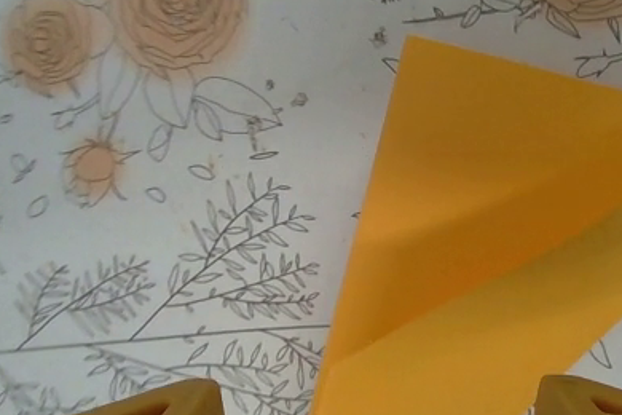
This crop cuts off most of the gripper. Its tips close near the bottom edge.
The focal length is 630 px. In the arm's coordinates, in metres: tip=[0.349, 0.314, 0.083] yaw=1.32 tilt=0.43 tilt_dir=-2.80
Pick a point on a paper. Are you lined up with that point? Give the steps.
Paper: pixel (536, 198)
Spot straight below the gripper: (445, 292)
Gap right in the picture: about 0.021 m
Gap up in the picture: about 0.024 m
Picture right, in the arm's axes = (cos(yaw), sin(yaw)) = (cos(1.32), sin(1.32)) = (0.248, 0.969)
Picture up, in the arm's axes = (-sin(yaw), cos(yaw)) = (-0.969, 0.248)
Move = gap right * picture right + gap up * picture up = 0.021 * (0.248, 0.969) + 0.024 * (-0.969, 0.248) = (-0.018, 0.026) m
Goal = tip + move = (0.349, 0.314) + (-0.018, 0.026) = (0.331, 0.340) m
Distance to move = sqrt((-0.018)^2 + 0.026^2) = 0.032 m
Lined up (within 0.02 m)? 0.032 >= 0.02, so no
